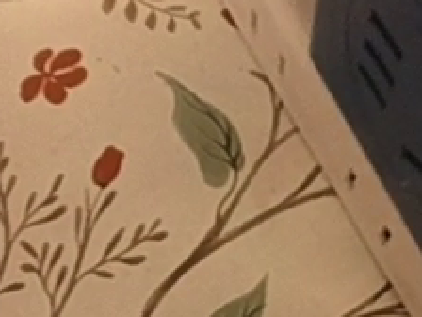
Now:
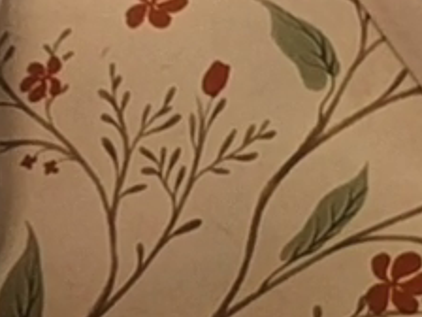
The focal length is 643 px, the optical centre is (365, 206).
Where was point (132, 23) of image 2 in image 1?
[27, 96]
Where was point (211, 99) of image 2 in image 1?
[101, 190]
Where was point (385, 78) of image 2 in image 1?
[294, 175]
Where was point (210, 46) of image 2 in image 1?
[105, 128]
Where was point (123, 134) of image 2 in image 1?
[5, 224]
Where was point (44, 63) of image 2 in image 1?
out of view
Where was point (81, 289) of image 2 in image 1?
out of view
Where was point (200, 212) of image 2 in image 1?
out of view
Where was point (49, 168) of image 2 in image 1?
out of view
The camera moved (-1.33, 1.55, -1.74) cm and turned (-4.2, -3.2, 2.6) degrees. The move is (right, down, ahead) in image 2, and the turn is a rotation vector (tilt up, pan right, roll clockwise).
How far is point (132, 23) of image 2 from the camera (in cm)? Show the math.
In image 1: (27, 96)
Lens distortion: too large to triangulate
Estimated depth ≈ 15.6 cm
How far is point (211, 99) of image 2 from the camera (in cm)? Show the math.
In image 1: (101, 190)
Lens distortion: too large to triangulate
Estimated depth ≈ 15.2 cm
